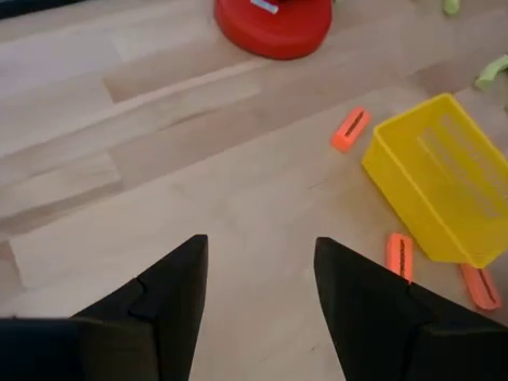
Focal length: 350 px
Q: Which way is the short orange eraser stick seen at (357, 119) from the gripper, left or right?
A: Right
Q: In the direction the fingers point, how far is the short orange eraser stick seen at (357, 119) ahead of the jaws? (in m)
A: 0.304 m
